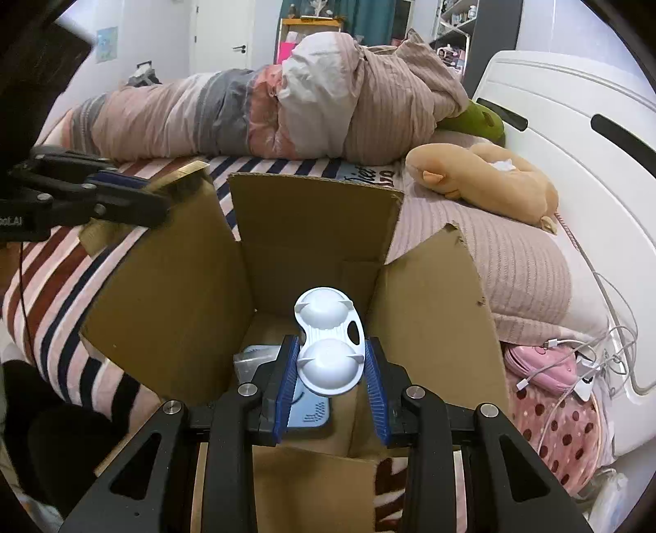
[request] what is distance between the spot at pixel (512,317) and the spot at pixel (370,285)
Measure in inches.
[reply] 7.7
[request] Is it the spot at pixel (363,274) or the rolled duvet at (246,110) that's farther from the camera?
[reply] rolled duvet at (246,110)
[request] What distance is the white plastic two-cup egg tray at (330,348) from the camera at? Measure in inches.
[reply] 4.4
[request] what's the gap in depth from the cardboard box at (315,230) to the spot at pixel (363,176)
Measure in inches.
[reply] 14.7
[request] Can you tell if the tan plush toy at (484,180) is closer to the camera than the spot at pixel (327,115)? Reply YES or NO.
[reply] YES
